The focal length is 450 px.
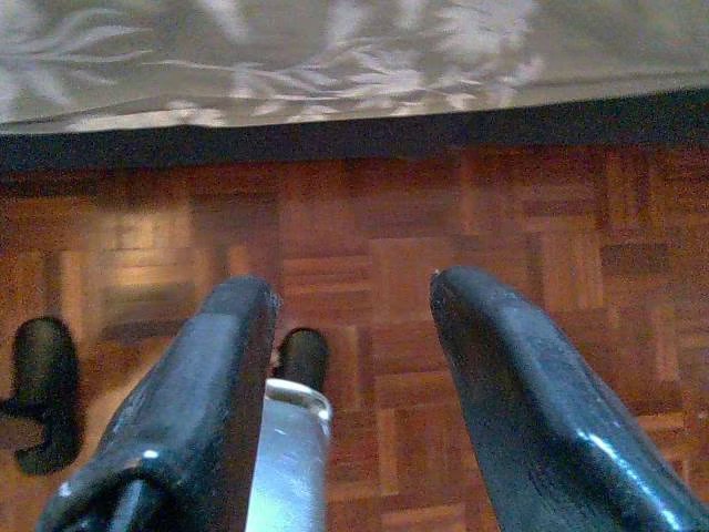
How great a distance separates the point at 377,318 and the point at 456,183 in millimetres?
246

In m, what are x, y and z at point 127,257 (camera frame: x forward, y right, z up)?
(0.663, -0.336, 0.007)

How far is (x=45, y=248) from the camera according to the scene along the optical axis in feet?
2.145

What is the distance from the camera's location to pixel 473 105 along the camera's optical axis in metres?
0.466

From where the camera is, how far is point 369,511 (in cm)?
69.5

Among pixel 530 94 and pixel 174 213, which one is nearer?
pixel 530 94

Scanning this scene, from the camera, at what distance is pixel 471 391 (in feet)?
0.277

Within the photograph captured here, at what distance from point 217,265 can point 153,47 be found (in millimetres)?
378

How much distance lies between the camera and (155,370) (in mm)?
64

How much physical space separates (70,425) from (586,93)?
2.571 ft

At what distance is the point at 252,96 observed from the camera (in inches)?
16.55

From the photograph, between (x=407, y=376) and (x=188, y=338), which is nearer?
(x=188, y=338)

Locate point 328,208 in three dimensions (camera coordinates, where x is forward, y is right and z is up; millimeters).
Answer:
(686, -39, 82)

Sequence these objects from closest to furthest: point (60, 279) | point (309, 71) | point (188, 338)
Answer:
point (188, 338) < point (309, 71) < point (60, 279)

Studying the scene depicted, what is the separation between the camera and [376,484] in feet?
2.278

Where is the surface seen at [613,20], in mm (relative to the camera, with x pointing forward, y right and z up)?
(364, 213, 199)

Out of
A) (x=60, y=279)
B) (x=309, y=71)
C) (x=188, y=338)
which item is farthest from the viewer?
(x=60, y=279)

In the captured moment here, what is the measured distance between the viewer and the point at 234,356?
0.066 m

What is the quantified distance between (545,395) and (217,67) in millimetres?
390

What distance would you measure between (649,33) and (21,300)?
32.49 inches

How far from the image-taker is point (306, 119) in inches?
17.79

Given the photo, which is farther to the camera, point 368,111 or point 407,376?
point 407,376

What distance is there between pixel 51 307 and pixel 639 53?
790 mm
